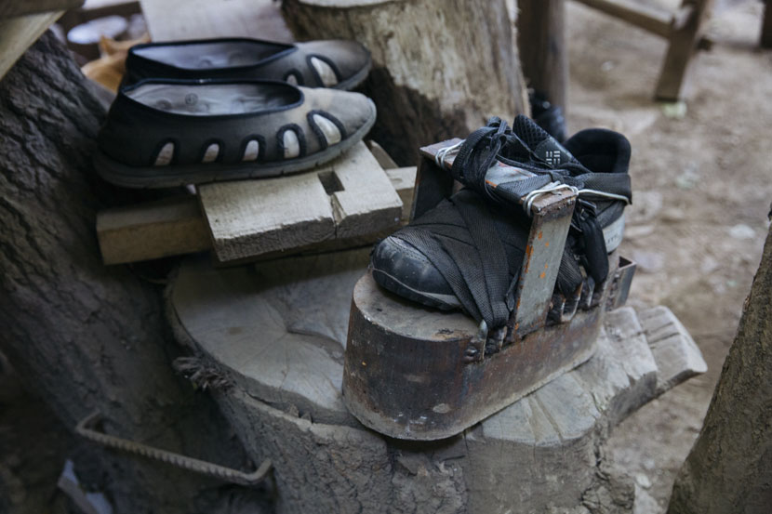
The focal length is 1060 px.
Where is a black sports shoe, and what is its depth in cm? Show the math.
Position in the image: (499, 222)
Endpoints: (389, 289), (629, 148)
Size in the image = sqrt((629 - 389)**2 + (289 - 148)**2) = 278 px
Physical size ~ 22.1 cm
Distance = focal length * physical size / size in the image = 1060 * 22.1 / 278 = 84.3 cm
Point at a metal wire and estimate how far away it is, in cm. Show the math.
Position in the image: (170, 456)
Endpoints: (75, 428), (261, 481)
Size in the image = sqrt((261 - 75)**2 + (481 - 428)**2) = 193 px
Physical size ~ 18.4 cm
Distance = focal length * physical size / size in the image = 1060 * 18.4 / 193 = 101.1 cm
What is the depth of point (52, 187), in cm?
98.2
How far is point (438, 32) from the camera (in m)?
1.120
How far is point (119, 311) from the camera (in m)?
1.035
